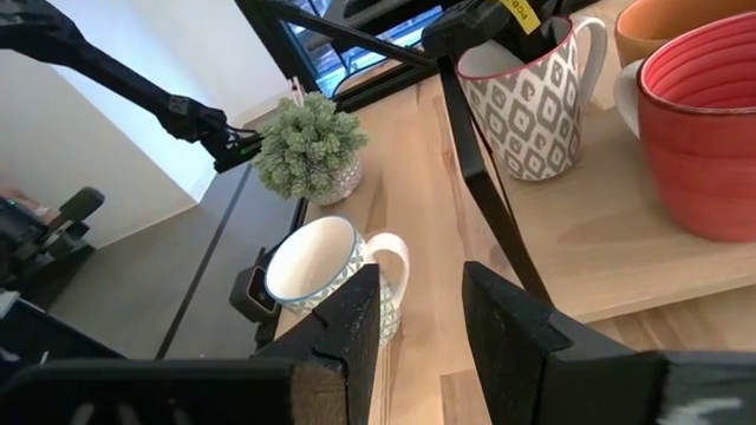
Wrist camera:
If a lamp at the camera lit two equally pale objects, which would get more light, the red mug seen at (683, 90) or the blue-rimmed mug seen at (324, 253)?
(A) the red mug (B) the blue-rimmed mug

(A) the red mug

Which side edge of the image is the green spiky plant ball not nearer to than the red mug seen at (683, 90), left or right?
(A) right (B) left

(A) right

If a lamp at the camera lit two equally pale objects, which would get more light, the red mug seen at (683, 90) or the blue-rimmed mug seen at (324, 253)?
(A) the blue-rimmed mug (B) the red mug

(B) the red mug

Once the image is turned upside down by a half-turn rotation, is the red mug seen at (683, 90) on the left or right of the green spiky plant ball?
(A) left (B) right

(A) left

